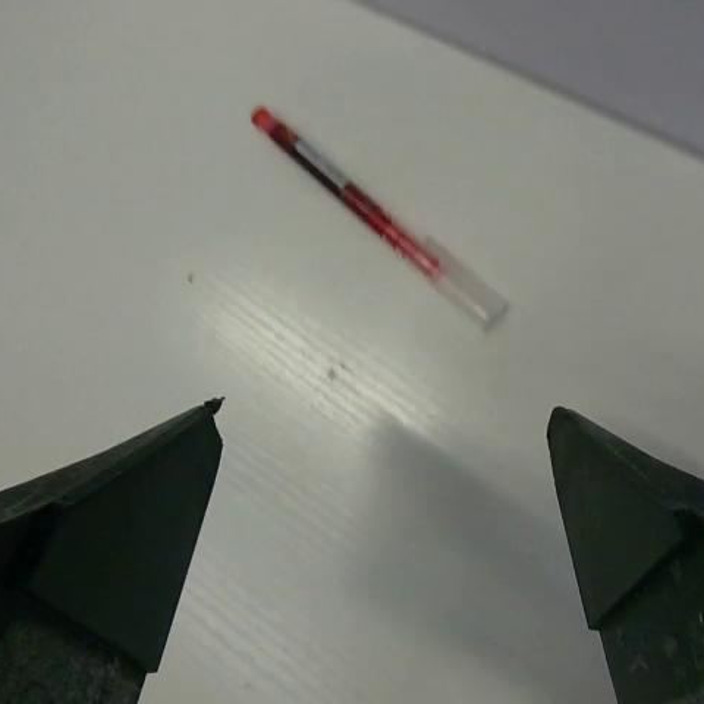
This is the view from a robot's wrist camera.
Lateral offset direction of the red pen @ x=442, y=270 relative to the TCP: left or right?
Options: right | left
right
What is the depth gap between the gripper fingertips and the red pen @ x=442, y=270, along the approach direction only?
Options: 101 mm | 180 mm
101 mm
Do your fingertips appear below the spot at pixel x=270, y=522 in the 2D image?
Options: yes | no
no
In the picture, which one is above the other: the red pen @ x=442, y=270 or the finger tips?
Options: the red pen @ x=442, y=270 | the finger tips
the red pen @ x=442, y=270
